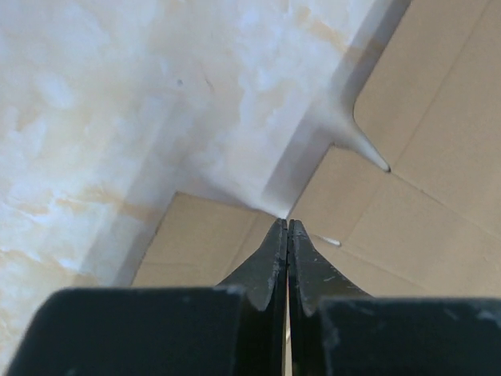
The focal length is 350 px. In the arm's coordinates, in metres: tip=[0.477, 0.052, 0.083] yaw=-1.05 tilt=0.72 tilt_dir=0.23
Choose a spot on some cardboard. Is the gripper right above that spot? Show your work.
Cardboard: pixel (488, 220)
Going straight down, the gripper lands at: (263, 197)
Error right in the picture ≈ 0.171 m
Error up in the picture ≈ -0.027 m
Picture right, in the arm's axes = (cos(yaw), sin(yaw)) = (cos(-1.05), sin(-1.05)) = (0.498, -0.867)
Picture up, in the arm's axes = (-sin(yaw), cos(yaw)) = (0.867, 0.498)
Move = error right · picture right + error up · picture up = 0.171 · (0.498, -0.867) + (-0.027) · (0.867, 0.498) = (0.062, -0.162) m
Target = tip + move = (0.477, 0.052) + (0.062, -0.162) = (0.539, -0.110) m
Distance to move = √(0.062² + (-0.162)²) = 0.173 m
Lined up (within 0.02 m)? 0.173 ≥ 0.02, so no
